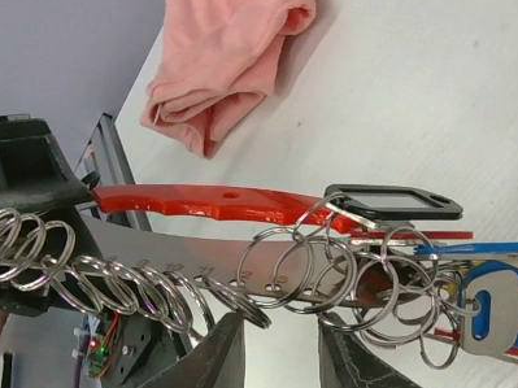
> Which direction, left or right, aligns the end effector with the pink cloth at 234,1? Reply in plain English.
Horizontally, the pink cloth at 234,1 is offset from the gripper to the left.
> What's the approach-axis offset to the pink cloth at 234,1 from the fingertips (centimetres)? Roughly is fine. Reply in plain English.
Depth-wise, along the approach, the pink cloth at 234,1 lies in front of the fingers by 33 cm.
